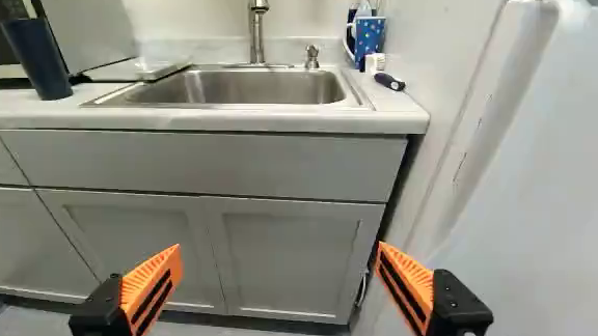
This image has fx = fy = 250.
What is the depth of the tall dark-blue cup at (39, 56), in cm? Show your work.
Physical size ≈ 8.2 cm
Edge pixels: (22, 65), (57, 48)
Size in the image = √((57 − 22)² + (65 − 48)²) = 39 px
Distance = focal length × physical size ÷ size in the image = 250 × 8.2 ÷ 39 = 52.6 cm
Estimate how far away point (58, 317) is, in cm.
97.1
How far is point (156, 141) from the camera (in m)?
0.522
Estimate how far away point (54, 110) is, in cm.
51.2
